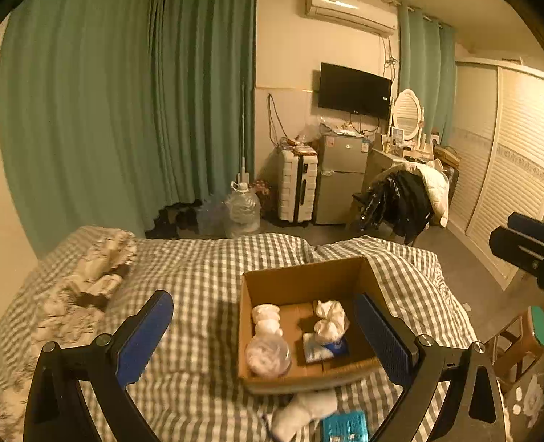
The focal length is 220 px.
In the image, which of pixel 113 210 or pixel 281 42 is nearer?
pixel 113 210

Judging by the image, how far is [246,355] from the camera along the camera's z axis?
267 mm

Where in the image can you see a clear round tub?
[269, 357]

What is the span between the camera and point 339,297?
41.9cm

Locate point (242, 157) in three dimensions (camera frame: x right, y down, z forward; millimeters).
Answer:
(-283, -621, 2097)

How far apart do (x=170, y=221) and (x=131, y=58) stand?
1.47 m

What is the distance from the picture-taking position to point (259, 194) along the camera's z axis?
6.185 ft

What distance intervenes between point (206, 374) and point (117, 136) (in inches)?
59.26

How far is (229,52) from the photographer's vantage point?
5.109 ft

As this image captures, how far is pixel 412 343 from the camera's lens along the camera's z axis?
0.207 ft

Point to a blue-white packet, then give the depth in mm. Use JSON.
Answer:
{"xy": [318, 351], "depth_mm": 317}

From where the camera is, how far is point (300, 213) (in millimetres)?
1878

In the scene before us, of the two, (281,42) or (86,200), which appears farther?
(281,42)

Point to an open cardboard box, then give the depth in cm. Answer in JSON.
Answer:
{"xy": [309, 282], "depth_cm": 38.8}

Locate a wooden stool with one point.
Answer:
(523,340)

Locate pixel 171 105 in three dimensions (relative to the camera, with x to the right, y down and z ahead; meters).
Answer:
(-0.909, -1.081, 1.717)

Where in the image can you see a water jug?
[242,210]

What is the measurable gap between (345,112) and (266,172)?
0.97 meters

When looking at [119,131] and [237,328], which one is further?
[119,131]

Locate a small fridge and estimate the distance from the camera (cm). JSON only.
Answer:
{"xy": [341, 177], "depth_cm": 178.1}

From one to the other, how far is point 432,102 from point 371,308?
2695mm

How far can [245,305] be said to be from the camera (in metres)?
0.34

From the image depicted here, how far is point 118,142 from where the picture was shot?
118.2cm
